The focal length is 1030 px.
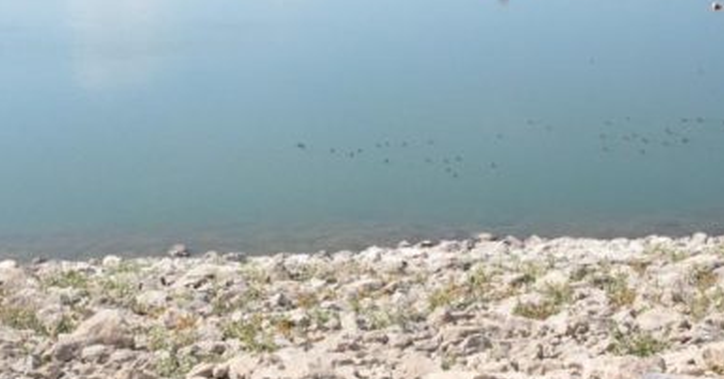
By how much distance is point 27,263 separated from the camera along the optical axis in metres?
17.6

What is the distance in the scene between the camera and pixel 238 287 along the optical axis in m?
13.9

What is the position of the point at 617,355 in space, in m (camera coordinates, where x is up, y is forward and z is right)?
(-1.73, 11.10, 2.67)

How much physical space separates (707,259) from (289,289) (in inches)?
231

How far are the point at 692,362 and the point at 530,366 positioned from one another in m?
1.58

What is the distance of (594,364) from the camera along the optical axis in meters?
10.6

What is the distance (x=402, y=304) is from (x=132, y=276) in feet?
13.4

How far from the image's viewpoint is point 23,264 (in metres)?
17.2

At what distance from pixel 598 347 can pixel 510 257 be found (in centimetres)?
462

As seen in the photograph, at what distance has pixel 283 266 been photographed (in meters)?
15.5

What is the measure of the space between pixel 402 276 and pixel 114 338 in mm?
4587

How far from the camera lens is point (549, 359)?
36.3 feet

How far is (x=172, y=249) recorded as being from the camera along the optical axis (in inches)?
718

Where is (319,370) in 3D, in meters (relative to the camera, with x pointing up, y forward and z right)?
(-1.82, 10.53, -0.44)

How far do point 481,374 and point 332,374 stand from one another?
1.57 meters

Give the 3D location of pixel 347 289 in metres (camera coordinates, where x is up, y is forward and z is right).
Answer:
(-1.32, 13.79, -0.20)

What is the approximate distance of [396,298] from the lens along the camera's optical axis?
13269 mm

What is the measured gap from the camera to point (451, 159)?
950 inches
